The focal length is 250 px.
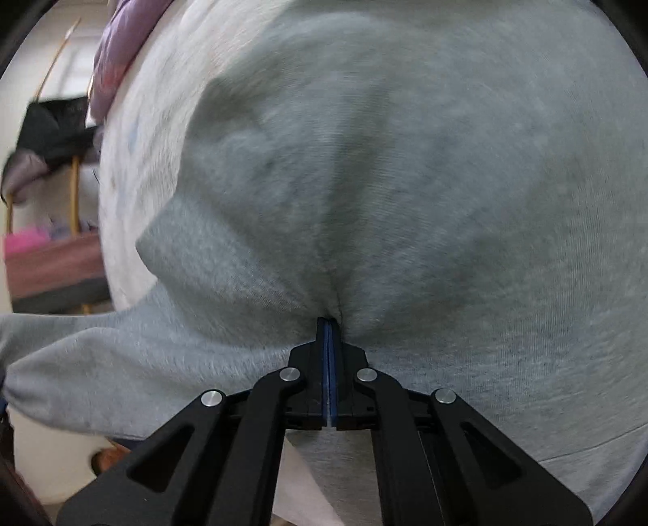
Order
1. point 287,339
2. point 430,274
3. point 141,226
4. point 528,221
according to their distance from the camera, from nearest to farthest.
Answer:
point 528,221
point 430,274
point 287,339
point 141,226

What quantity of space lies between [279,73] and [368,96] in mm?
43

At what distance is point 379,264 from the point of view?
89 millimetres

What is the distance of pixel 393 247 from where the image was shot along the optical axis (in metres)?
0.09

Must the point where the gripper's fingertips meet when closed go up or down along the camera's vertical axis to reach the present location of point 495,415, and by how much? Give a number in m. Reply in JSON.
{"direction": "down", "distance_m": 0.028}

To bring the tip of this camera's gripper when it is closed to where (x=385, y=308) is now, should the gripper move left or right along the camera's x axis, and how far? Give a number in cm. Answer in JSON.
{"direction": "right", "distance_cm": 2.1}

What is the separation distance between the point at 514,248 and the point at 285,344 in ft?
0.34

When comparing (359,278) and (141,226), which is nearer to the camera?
(359,278)

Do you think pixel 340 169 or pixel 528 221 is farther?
pixel 340 169

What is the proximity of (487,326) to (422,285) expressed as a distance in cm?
3.0

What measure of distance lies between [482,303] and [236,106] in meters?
0.14

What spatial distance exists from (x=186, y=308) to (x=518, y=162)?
182 millimetres

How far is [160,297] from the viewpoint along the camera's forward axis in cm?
15.5

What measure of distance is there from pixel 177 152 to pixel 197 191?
9.9cm

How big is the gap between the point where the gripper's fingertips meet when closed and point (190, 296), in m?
0.08

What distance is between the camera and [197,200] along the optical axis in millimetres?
126

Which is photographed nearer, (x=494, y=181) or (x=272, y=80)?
(x=494, y=181)

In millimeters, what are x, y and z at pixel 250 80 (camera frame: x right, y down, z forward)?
(-36, -90, 93)

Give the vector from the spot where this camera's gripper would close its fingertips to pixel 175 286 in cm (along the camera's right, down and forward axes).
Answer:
(-9.6, -2.4, 1.2)

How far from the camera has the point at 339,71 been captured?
84 mm

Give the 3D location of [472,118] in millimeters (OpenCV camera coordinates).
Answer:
(51, -51, 64)

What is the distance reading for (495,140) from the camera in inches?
2.43

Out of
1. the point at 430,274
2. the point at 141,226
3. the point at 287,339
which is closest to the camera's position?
the point at 430,274

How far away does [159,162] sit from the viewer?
20.6cm

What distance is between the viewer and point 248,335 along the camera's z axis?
4.79 inches

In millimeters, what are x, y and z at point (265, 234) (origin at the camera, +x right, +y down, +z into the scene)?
(-26, -14, 107)

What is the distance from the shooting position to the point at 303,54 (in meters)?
0.09
